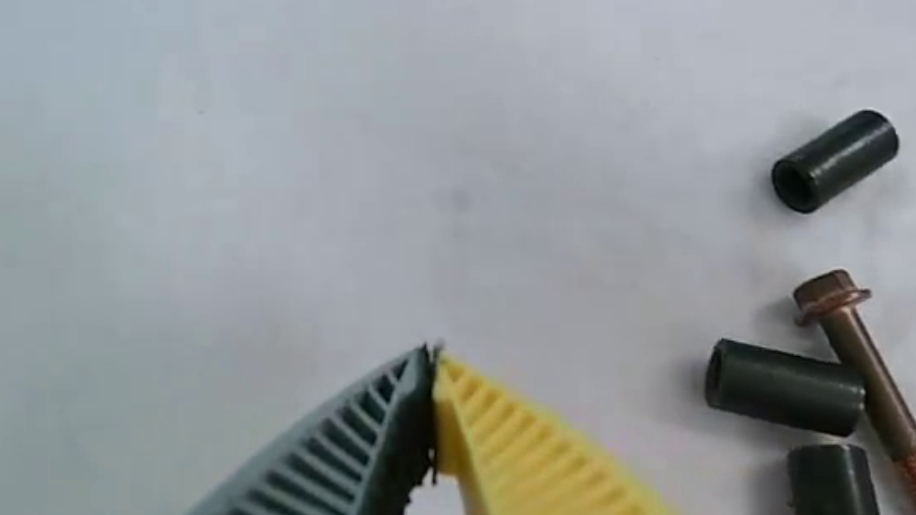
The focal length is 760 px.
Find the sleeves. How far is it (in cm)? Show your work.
Pixel: (784, 384)
Opposite edges: (777, 423), (793, 354)
Apparent span = sqrt((793 - 777)^2 + (423 - 354)^2) = 71 px
Physical span: about 1.8 cm
Distance from the camera = focal length * physical span / apparent span = 760 * 1.8 / 71 = 19.3 cm
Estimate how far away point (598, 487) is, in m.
0.097
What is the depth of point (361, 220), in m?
0.225
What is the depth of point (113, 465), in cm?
19.5
